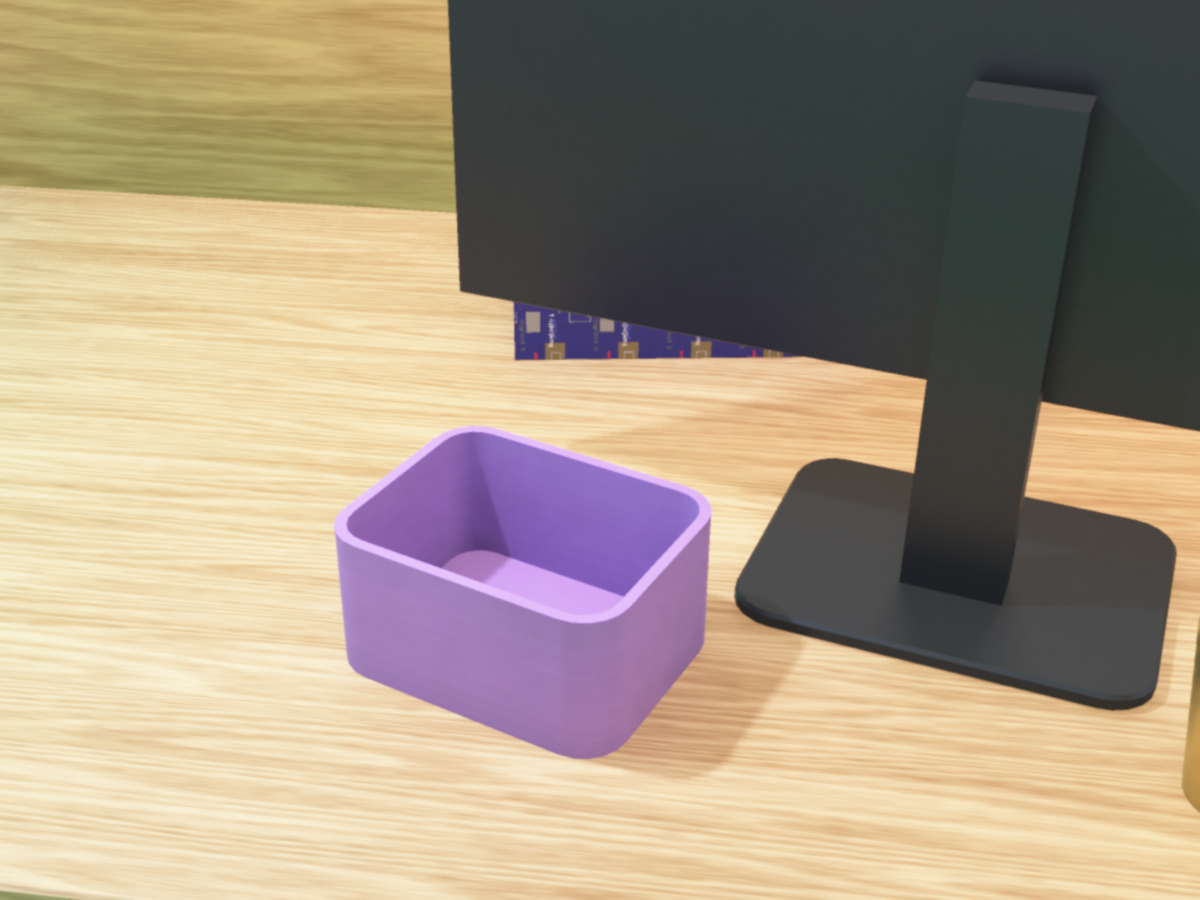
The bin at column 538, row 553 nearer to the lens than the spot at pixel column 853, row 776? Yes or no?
No.
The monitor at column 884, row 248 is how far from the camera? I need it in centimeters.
Roughly 78 cm from the viewpoint.
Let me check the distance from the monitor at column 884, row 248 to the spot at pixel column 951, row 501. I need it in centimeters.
Approximately 14 cm.
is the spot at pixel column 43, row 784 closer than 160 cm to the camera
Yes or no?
Yes.
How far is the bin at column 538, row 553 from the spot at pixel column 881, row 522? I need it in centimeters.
About 20 cm apart.
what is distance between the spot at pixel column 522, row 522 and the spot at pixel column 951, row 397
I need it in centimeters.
It's about 24 cm.
